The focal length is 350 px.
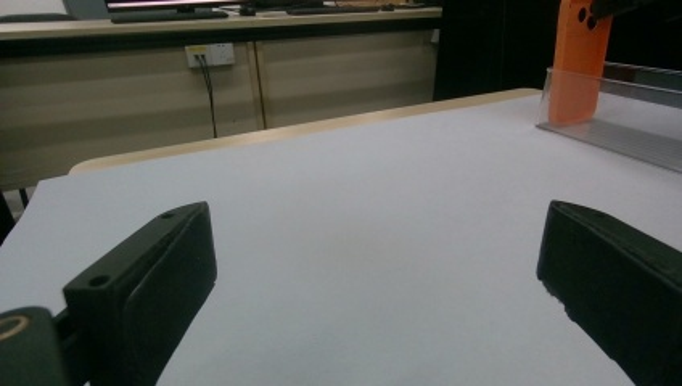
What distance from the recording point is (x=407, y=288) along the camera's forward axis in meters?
0.216

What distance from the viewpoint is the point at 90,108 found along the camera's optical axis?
3.935 ft

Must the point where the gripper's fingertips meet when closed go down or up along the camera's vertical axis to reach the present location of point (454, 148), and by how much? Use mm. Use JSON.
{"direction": "up", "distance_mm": 58}

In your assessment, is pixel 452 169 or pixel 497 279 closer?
pixel 497 279

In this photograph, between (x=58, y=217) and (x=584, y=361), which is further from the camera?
(x=58, y=217)

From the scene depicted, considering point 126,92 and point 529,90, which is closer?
point 529,90

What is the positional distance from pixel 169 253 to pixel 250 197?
243 millimetres

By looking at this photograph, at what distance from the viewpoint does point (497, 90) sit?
132.5cm

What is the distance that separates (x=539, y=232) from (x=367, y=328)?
0.519 ft

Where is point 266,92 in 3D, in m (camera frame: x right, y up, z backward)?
(-0.323, 0.430, -1.490)

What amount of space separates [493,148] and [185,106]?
1250mm

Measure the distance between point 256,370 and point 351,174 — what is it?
211mm

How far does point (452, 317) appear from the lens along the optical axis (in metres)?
0.197

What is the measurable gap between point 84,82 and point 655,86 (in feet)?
4.784

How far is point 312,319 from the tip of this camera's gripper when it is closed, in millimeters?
109

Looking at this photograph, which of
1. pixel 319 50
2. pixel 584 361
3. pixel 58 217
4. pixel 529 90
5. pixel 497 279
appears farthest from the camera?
pixel 319 50

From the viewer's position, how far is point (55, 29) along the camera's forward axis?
1.054 m

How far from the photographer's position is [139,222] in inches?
11.03

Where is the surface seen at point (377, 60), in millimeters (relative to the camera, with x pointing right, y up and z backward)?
(167, 629, -1649)

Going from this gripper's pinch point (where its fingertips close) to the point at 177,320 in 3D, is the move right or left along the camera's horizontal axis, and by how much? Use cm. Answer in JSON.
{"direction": "left", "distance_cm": 4.5}

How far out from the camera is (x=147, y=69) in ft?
4.018

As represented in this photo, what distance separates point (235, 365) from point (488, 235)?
19.2 centimetres

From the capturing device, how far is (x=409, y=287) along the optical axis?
0.218m

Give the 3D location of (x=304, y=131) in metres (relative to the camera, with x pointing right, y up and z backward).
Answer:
(-0.054, 0.091, -0.512)

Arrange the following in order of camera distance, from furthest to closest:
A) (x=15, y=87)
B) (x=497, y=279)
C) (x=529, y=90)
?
(x=15, y=87)
(x=529, y=90)
(x=497, y=279)

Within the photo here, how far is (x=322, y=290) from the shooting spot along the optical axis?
0.217m

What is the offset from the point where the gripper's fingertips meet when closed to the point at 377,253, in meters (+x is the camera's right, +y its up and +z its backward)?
(0.015, -0.035, -0.131)
